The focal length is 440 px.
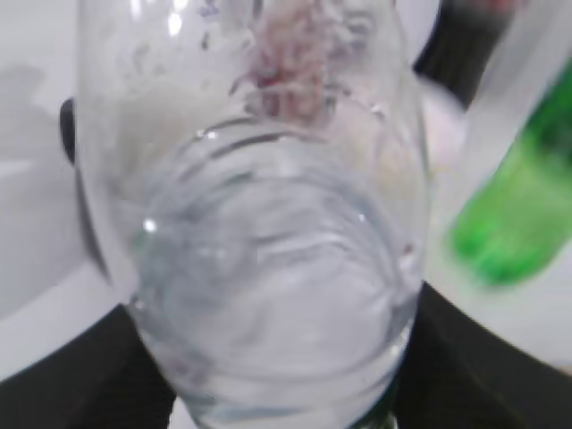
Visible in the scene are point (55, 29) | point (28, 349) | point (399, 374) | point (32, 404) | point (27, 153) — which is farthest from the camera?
point (55, 29)

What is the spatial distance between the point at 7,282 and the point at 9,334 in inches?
0.97

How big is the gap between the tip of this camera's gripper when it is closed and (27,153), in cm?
20.6

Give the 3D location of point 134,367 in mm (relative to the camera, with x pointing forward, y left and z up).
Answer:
(70, 24, -27)

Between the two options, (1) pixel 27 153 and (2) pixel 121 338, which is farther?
(1) pixel 27 153

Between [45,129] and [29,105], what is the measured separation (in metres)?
0.027

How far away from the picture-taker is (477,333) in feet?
0.268

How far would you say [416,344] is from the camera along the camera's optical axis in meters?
0.082

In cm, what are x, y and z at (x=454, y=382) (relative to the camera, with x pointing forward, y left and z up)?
(6.6, -2.5, -2.7)

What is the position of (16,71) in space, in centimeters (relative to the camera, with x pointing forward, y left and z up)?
(30.8, 18.9, 8.9)

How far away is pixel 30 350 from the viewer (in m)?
0.181

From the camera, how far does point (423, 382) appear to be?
78 mm

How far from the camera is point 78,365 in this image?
0.231 feet

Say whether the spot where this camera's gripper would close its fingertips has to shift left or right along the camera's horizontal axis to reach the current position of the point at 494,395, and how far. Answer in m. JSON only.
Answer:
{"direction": "right", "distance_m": 0.030}

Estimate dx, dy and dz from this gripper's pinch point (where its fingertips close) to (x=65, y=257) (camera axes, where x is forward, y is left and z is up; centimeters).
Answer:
(8.8, 10.4, -0.3)

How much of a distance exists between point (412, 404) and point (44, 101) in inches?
11.56

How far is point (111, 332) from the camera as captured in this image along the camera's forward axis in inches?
3.19

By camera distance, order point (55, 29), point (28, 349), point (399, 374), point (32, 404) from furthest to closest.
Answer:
point (55, 29) > point (28, 349) > point (399, 374) > point (32, 404)

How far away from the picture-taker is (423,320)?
8.5 cm

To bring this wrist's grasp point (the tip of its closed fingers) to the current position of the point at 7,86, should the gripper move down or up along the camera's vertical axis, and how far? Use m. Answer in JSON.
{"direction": "up", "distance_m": 0.100}

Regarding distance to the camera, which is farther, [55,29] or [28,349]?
[55,29]

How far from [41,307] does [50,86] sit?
17.3 cm

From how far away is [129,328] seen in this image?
0.082 metres

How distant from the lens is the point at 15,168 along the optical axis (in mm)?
246

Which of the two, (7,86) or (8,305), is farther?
(7,86)

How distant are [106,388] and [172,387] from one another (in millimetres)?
32
